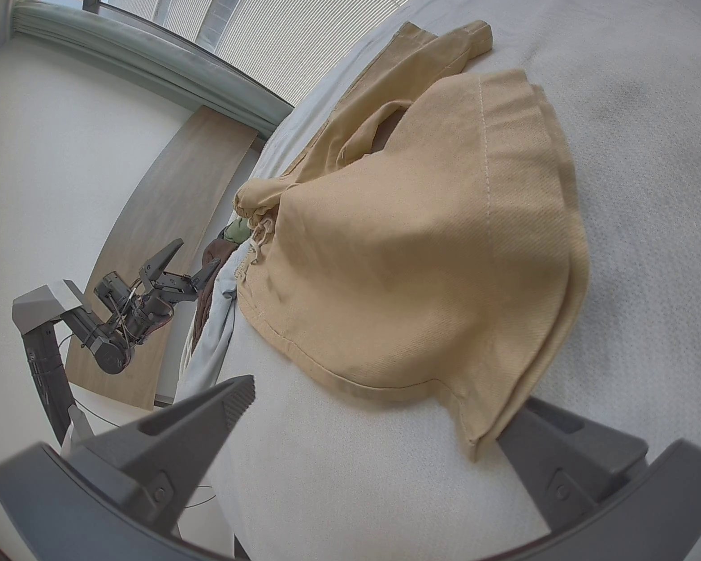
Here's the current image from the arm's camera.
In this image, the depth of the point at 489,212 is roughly 65 millimeters.
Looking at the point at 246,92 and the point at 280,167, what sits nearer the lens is the point at 280,167.
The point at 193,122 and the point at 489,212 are 1564 millimeters apart.
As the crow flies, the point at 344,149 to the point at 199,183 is 1135 millimeters.
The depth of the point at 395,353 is 100 millimeters.
